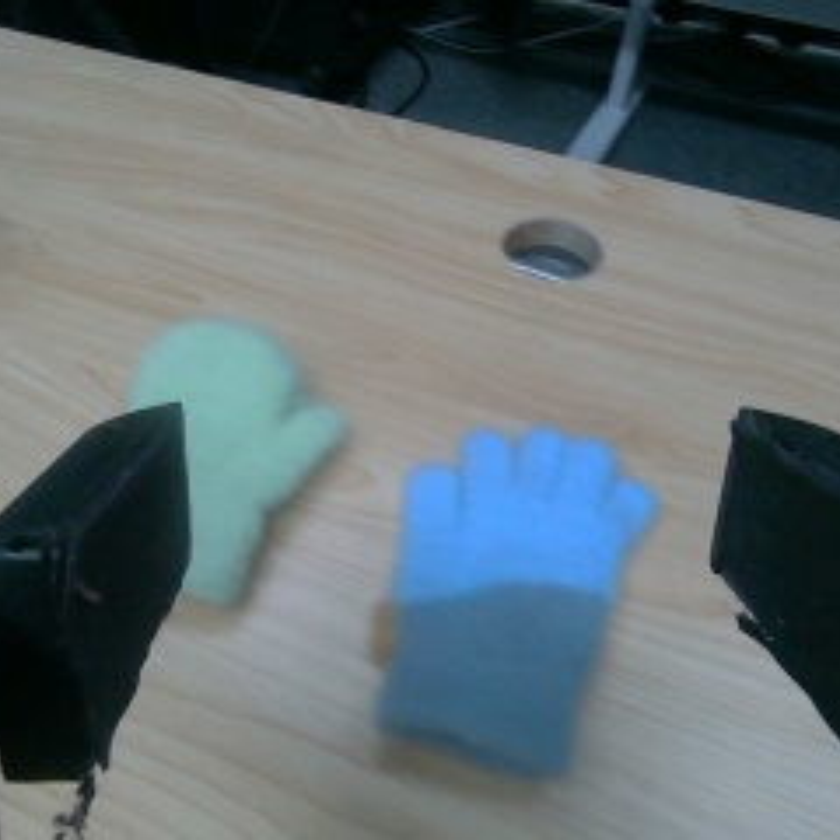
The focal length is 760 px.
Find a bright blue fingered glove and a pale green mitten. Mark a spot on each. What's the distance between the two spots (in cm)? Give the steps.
Bright blue fingered glove: pixel (512, 579), depth ≈ 24.9 cm
Pale green mitten: pixel (232, 439), depth ≈ 27.5 cm
Difference across the image ≈ 10.6 cm
Depth difference = 27.5 - 24.9 = 2.6 cm
Distance = √(difference across the image² + depth difference²) = √(10.6² + 2.6²) = 10.9 cm
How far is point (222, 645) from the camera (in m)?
0.248
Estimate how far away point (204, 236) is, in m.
0.384
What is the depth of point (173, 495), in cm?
8.8
